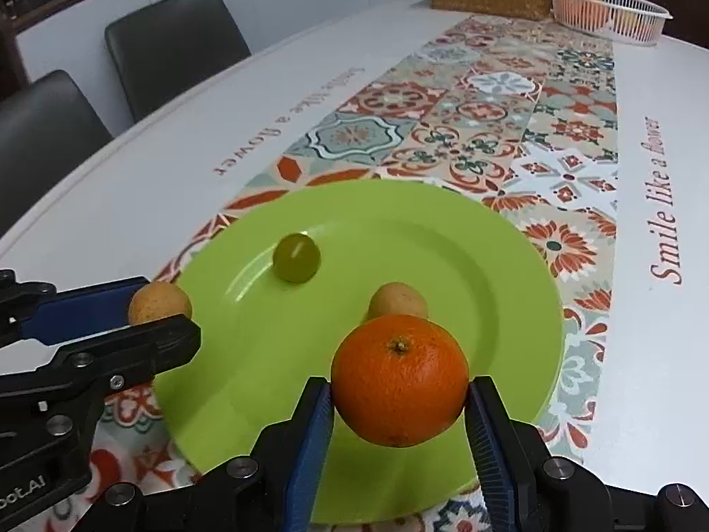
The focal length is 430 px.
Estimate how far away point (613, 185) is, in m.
0.31
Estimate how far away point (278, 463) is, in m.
0.08
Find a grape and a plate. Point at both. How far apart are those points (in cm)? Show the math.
Grape: pixel (296, 256), depth ≈ 23.9 cm
Plate: pixel (462, 240), depth ≈ 25.2 cm
Gap across the image ≈ 9.7 cm
Depth gap = 25.2 - 23.9 = 1.3 cm
Total distance = sqrt(gap across the image^2 + depth gap^2) = sqrt(9.7^2 + 1.3^2) = 9.8 cm
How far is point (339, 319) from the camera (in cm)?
22.8
